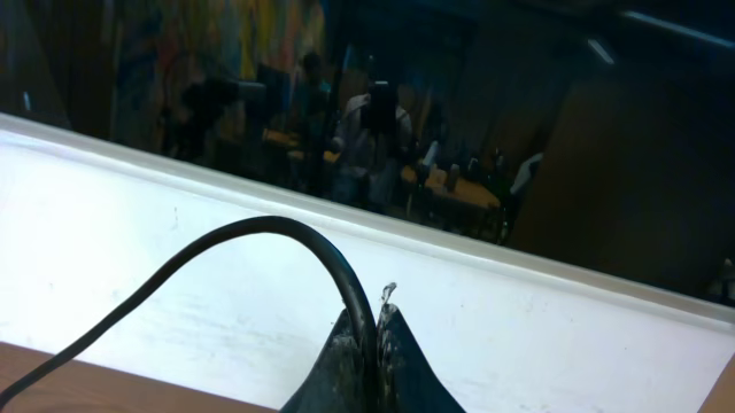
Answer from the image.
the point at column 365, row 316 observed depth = 0.090 m
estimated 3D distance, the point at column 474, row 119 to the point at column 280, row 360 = 0.503 m
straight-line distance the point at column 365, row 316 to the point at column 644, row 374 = 0.726 m
